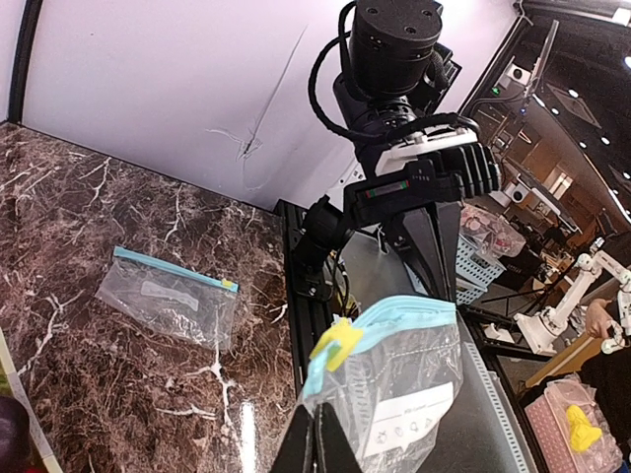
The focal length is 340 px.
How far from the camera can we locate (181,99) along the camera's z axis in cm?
64.9

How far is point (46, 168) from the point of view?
1.639 feet

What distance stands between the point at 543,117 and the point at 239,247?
469.7 centimetres

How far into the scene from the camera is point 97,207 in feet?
1.645

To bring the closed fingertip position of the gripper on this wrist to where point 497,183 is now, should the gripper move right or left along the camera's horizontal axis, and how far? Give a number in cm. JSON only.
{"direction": "right", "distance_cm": 8.7}

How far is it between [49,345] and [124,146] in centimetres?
53.2

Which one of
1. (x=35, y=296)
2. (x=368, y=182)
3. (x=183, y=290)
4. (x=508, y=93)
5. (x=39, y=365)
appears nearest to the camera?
(x=368, y=182)

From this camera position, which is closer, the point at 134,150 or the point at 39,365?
the point at 39,365

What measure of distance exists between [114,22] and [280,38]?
35.5 cm

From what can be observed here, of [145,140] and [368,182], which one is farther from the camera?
[145,140]

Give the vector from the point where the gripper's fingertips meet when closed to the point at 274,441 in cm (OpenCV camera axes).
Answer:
(-4.2, 19.1, 26.4)

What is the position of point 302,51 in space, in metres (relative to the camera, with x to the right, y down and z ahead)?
(-0.010, -0.380, 0.620)

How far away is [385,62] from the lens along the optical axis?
193mm

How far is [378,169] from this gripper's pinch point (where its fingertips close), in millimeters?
169

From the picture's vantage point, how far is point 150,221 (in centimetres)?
54.6

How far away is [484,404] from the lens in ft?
1.884

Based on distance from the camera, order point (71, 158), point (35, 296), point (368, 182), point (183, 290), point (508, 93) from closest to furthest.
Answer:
point (368, 182)
point (35, 296)
point (183, 290)
point (71, 158)
point (508, 93)

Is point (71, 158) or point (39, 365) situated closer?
point (39, 365)

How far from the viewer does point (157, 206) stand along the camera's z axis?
1.918ft

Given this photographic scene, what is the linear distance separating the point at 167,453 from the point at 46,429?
0.131 metres

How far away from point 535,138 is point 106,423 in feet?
16.352

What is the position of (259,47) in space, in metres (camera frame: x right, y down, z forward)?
(-0.096, -0.384, 0.605)

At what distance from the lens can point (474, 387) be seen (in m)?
0.603

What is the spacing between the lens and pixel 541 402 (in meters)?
0.609

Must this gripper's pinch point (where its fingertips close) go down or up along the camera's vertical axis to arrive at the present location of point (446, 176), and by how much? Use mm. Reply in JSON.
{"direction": "up", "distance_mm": 82}

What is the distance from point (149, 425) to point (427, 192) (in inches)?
13.79

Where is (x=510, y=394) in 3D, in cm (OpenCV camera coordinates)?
(47.9, 36.9, 64.0)
